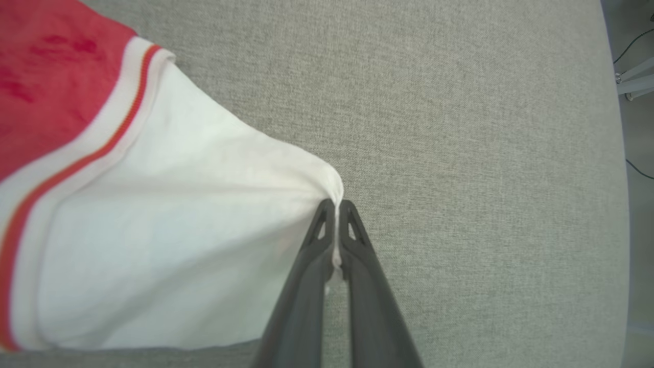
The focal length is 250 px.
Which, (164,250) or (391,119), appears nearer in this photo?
(164,250)

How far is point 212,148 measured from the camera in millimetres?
103

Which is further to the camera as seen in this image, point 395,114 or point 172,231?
point 395,114

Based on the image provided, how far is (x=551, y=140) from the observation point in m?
0.160

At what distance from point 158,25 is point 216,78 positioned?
3.2 centimetres

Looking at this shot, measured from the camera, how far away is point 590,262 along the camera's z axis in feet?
0.543

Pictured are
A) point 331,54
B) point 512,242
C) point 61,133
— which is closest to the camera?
point 61,133

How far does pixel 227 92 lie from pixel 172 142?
0.101 ft

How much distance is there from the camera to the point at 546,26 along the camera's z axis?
0.172m

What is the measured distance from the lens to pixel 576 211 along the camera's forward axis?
0.163m

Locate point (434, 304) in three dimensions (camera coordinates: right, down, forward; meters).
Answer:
(0.056, 0.063, 0.128)

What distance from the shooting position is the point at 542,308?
149 millimetres

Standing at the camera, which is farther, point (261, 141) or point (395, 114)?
point (395, 114)

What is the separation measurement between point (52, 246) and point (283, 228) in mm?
83

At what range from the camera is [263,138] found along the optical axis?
108 mm

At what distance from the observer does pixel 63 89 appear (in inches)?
3.49

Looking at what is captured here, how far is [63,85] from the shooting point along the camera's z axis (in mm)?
89

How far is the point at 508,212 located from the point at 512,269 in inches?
1.30

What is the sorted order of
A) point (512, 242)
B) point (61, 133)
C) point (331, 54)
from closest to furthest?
point (61, 133)
point (331, 54)
point (512, 242)

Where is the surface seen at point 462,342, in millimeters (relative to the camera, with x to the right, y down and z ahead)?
(73, 86, 132)

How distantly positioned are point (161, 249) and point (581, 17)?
0.327 meters

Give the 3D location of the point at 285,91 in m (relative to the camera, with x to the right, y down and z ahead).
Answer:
(-0.018, -0.041, 0.114)
